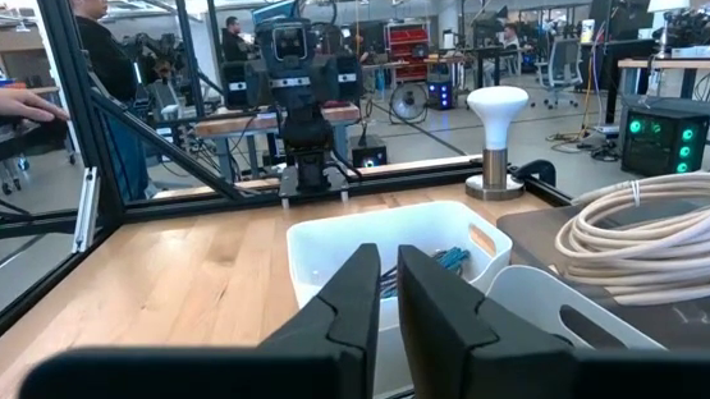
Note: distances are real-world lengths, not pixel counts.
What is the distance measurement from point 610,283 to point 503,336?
0.999ft

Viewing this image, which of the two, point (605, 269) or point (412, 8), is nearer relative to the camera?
point (605, 269)

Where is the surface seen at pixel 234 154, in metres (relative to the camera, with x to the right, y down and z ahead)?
(-0.611, -0.231, 2.111)

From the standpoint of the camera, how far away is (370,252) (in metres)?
0.10

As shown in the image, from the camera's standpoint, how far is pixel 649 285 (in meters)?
0.30

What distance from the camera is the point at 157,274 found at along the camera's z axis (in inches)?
21.29

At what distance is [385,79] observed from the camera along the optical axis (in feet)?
15.06

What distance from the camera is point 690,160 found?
2.85 metres

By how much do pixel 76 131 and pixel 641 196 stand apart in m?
0.79

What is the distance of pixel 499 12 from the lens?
4448 millimetres

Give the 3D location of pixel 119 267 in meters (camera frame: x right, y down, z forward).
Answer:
(-0.323, 0.094, 0.568)

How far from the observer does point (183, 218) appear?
735mm

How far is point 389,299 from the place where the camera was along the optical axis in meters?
0.34

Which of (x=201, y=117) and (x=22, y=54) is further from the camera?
(x=22, y=54)

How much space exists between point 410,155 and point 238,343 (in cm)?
304.2

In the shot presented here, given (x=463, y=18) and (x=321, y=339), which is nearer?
(x=321, y=339)

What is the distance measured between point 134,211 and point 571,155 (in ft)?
12.14

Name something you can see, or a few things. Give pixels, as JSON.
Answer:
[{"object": "person", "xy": [97, 40]}]
